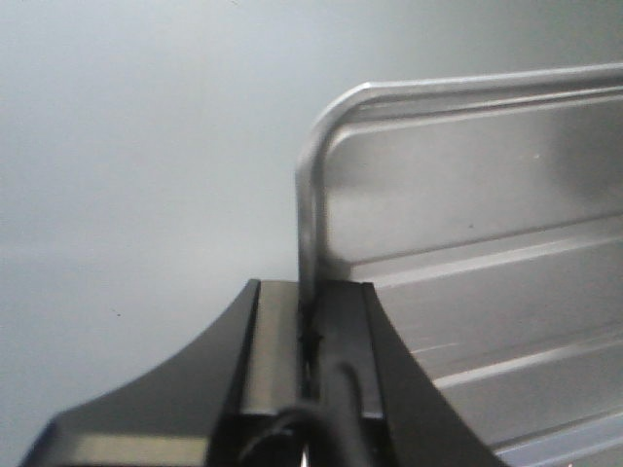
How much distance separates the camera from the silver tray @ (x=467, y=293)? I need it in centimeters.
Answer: It's about 16.7 centimeters away.
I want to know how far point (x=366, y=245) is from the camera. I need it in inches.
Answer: About 5.5 inches.
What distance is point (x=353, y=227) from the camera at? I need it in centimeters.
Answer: Its depth is about 13.5 centimeters.
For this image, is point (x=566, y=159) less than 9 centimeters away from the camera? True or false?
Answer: false
